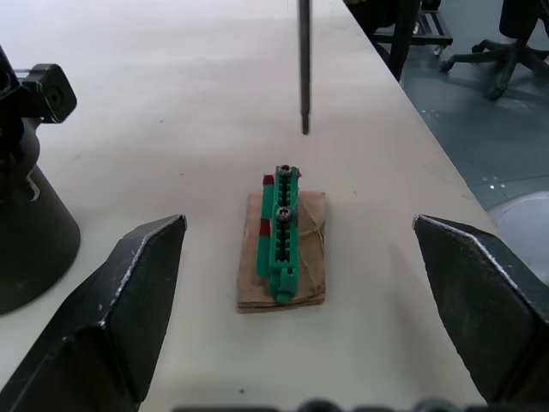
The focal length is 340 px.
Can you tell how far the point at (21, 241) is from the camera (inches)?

3.8

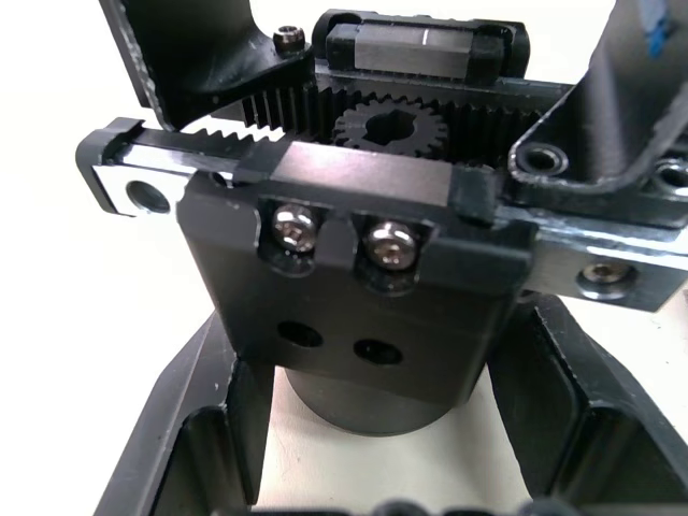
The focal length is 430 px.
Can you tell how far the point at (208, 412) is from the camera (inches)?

2.3

